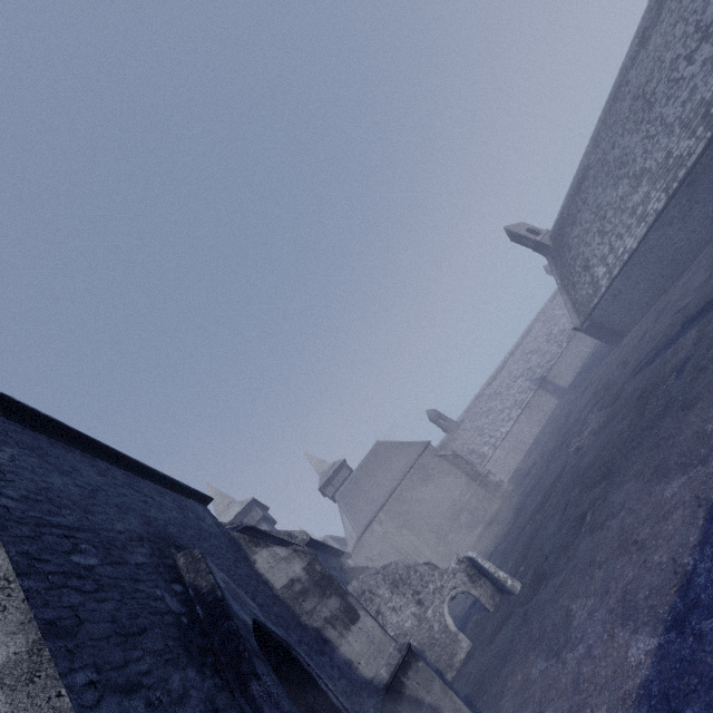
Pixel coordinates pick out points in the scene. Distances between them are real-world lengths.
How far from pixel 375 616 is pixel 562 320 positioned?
51.7 metres

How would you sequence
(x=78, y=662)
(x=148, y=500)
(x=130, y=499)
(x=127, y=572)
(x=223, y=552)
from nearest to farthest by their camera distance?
(x=78, y=662) → (x=127, y=572) → (x=130, y=499) → (x=148, y=500) → (x=223, y=552)

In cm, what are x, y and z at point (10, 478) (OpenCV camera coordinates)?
(-321, 113, 331)

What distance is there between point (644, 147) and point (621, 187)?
8.26 feet

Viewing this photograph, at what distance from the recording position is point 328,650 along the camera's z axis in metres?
6.47

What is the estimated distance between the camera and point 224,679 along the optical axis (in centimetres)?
340

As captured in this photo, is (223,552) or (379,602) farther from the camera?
(379,602)

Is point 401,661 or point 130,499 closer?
point 130,499

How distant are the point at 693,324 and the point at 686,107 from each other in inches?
507

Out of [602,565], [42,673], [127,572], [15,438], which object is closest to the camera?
[42,673]

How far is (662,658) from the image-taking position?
4.67 metres

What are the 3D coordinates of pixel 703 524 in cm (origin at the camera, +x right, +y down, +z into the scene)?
(543, 262, 557)

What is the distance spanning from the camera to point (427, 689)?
6.52m

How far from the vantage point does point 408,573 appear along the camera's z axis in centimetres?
1425

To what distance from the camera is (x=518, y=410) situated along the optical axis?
4428 cm

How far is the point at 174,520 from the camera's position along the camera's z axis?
588 centimetres

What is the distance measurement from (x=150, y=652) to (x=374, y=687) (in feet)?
16.8

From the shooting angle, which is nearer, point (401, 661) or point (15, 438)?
point (15, 438)

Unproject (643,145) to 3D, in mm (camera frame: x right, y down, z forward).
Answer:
(16446, -12103, 20438)

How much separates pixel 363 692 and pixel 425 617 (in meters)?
8.83

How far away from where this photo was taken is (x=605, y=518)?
9.12 metres

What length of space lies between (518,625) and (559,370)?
42924 mm

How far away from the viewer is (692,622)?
4.59 metres
